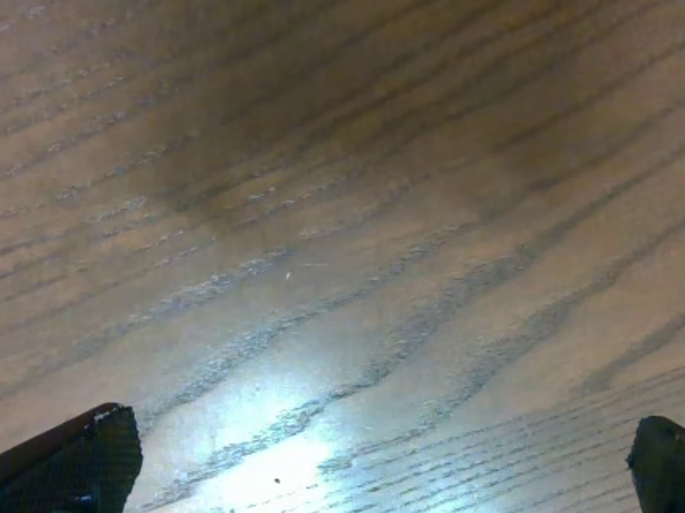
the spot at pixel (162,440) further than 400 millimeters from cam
No
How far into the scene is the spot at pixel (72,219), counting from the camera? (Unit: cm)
About 14.8 centimeters.
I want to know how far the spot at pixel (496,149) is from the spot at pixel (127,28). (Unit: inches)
About 3.9 inches.
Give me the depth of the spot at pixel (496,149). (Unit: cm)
About 13.7 centimeters from the camera.
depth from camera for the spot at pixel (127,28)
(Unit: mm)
It's roughly 138 millimeters from the lens.
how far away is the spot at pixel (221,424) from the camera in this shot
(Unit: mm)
Roughly 156 millimeters from the viewpoint.
